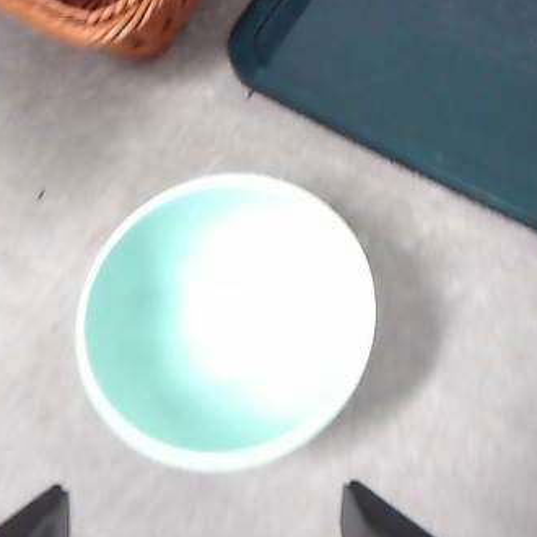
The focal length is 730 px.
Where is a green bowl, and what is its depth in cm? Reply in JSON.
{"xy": [227, 316], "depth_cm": 34.7}
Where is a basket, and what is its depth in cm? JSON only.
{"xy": [129, 7], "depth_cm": 33.4}
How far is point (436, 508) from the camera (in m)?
0.297
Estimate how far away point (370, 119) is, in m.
0.349
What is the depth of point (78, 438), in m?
0.350
